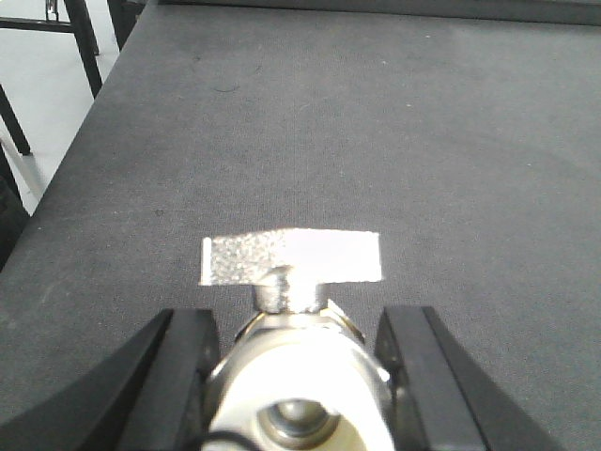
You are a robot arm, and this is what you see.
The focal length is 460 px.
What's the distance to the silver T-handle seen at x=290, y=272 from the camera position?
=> about 0.112 m
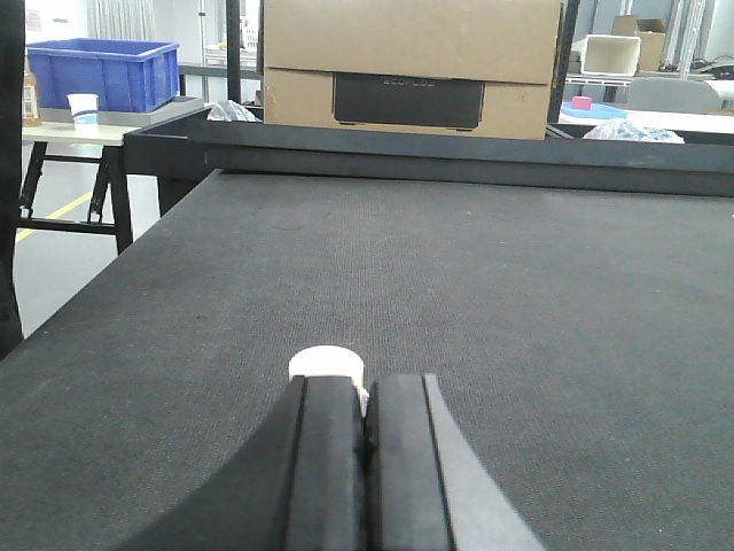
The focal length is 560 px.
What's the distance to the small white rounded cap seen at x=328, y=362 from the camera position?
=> about 0.363 m
